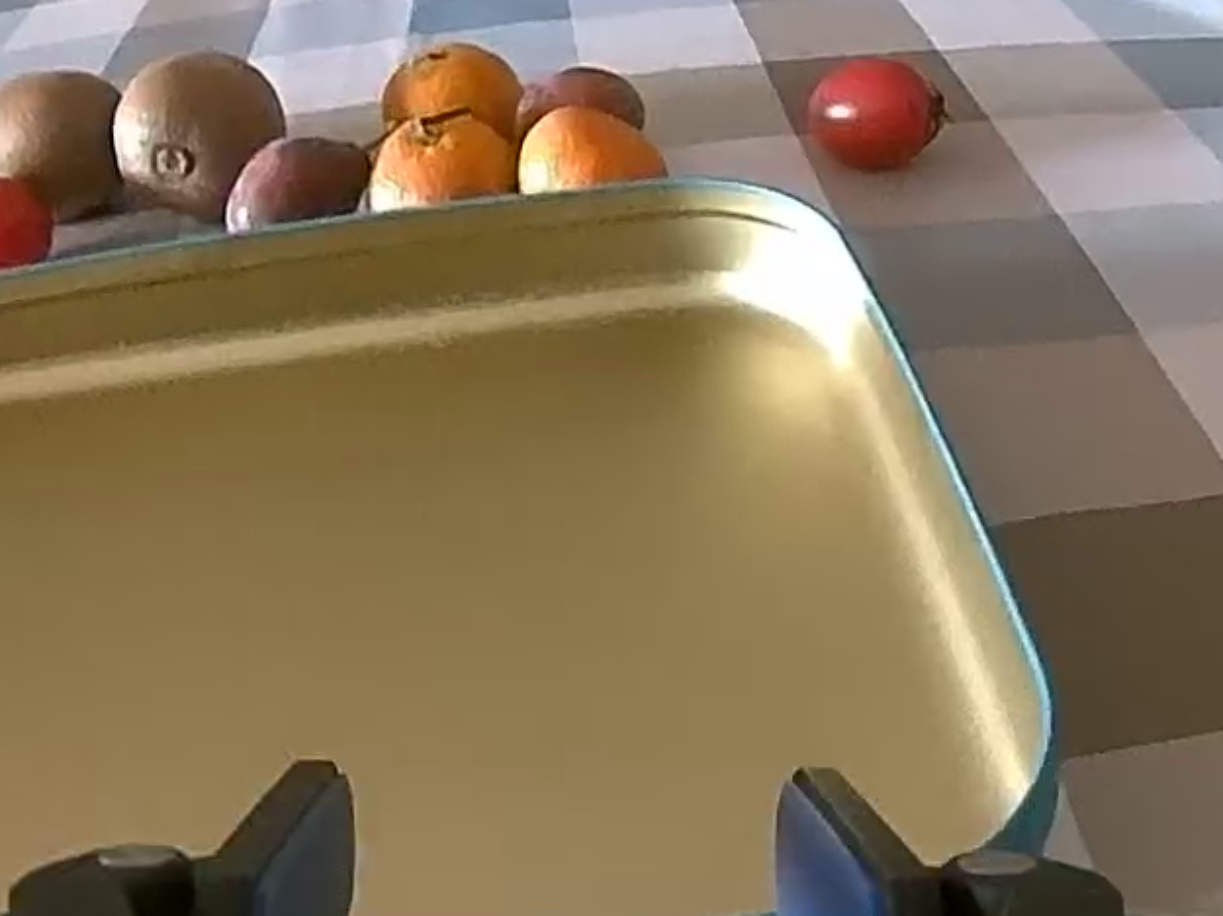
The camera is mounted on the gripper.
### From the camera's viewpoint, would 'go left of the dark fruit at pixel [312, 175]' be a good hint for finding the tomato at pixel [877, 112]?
No.

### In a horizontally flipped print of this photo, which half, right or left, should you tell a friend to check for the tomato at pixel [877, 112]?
Left.

